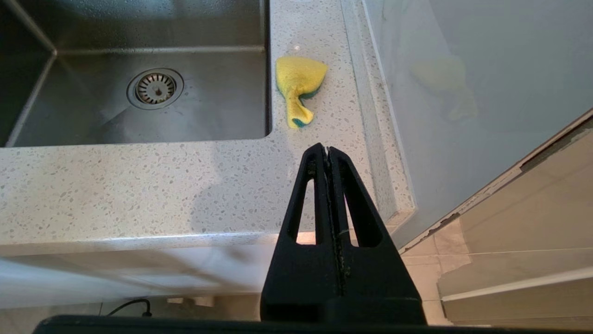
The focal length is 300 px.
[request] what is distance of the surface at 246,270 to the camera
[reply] Roughly 43.5 cm.
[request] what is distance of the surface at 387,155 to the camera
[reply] Roughly 29.8 cm.
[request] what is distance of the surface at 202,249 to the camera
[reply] Roughly 32.8 cm.
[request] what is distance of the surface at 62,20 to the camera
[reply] Roughly 57.2 cm.
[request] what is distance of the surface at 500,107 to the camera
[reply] Roughly 16.1 cm.
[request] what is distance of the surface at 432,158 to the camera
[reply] Roughly 23.9 cm.
